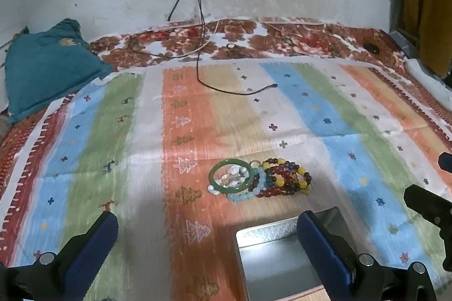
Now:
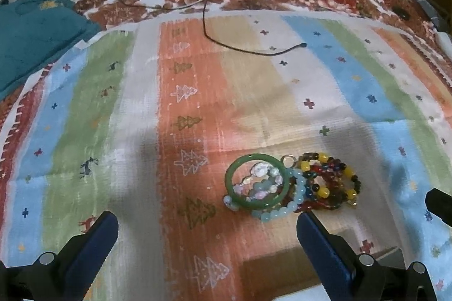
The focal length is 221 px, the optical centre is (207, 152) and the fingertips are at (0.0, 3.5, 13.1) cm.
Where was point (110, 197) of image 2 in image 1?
[126, 186]
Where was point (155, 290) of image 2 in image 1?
[157, 242]
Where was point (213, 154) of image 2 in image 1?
[201, 160]
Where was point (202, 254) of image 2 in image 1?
[192, 219]
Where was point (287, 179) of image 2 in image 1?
[253, 174]
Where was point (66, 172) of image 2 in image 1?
[90, 171]
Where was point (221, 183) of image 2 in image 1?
[206, 178]
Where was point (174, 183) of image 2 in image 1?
[174, 177]
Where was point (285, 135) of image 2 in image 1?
[253, 148]
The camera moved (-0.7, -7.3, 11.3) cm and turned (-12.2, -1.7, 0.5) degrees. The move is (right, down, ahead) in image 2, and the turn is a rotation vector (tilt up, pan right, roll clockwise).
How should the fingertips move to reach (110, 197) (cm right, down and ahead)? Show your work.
Same point in image 1: (126, 186)
Lens distortion: large, but it has little effect on this depth
With the camera's turn undone = (126, 186) rotated by (12.2, 1.7, -0.5) degrees = (134, 139)
Shift in y = 139 - 197 = -58 px
Pixels from centre = 139 - 152 = -13 px
Depth = (focal length * move down - pixels from centre * move ahead) / shift = (221 * (-7.3) - (-13) * 11.3) / (-58) = (-1613.3 - (-146.9)) / (-58) = -1466.4 / (-58) = 25.3 cm
Right of the camera ~ -12.2 cm
Down from the camera ~ 5.6 cm
Offset = (right, down, depth) - fingertips = (-12.2, 5.6, 25.3) - (0.0, 3.5, 13.1) = (-12.2, 2.1, 12.2) cm
Between the fingers? no
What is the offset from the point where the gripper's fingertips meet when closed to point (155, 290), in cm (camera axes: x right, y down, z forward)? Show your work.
Same point in image 1: (157, 242)
Lens distortion: too large to triangulate
Depth ~ 18.7 cm
Right of the camera ~ -5.3 cm
Down from the camera ~ 13.9 cm
Offset = (right, down, depth) - fingertips = (-5.3, 13.9, 18.7) - (0.0, 3.5, 13.1) = (-5.3, 10.4, 5.6) cm
Between the fingers? no
